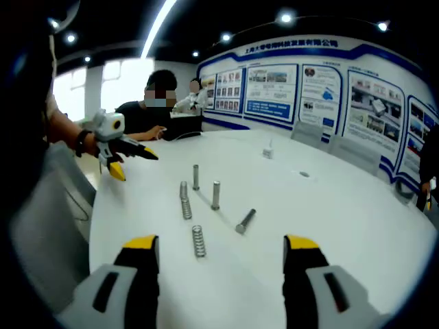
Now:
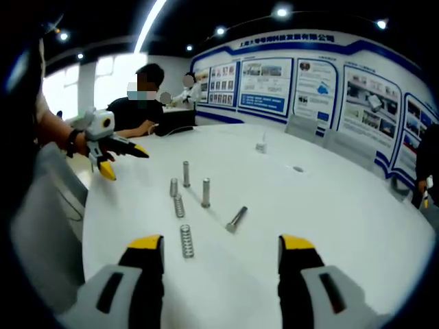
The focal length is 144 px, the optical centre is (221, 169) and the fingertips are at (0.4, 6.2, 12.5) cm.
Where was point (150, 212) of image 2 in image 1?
[159, 213]
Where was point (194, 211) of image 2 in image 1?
[203, 213]
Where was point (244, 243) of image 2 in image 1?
[252, 244]
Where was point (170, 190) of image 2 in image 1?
[180, 192]
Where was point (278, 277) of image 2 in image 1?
[282, 277]
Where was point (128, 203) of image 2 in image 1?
[137, 203]
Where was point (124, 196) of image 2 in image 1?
[133, 197]
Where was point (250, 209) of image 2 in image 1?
[258, 211]
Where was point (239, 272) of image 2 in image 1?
[246, 272]
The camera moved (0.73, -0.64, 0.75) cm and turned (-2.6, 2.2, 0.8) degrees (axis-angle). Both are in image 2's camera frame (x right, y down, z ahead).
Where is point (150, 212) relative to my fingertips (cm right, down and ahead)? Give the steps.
Match in image 1: (159, 213)
Lens distortion: too large to triangulate
Depth ≈ 22.8 cm
Right of the camera ≈ -12.8 cm
Down from the camera ≈ 7.8 cm
Offset = (right, down, depth) − fingertips = (-12.8, 7.8, 22.8) − (0.4, 6.2, 12.5) = (-13.2, 1.6, 10.3) cm
Between the fingers? no
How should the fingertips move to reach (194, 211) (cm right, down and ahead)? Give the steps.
Match in image 1: (203, 213)
Lens distortion: small
Without the rotation = (203, 213) rotated by (2.6, -2.2, -0.8) degrees = (198, 206)
Parallax in y = 206 − 211 = -5 px, too small to triangulate
Depth ≈ 24.8 cm
Right of the camera ≈ -4.9 cm
Down from the camera ≈ 7.6 cm
Offset = (right, down, depth) − fingertips = (-4.9, 7.6, 24.8) − (0.4, 6.2, 12.5) = (-5.3, 1.4, 12.3) cm
Between the fingers? no
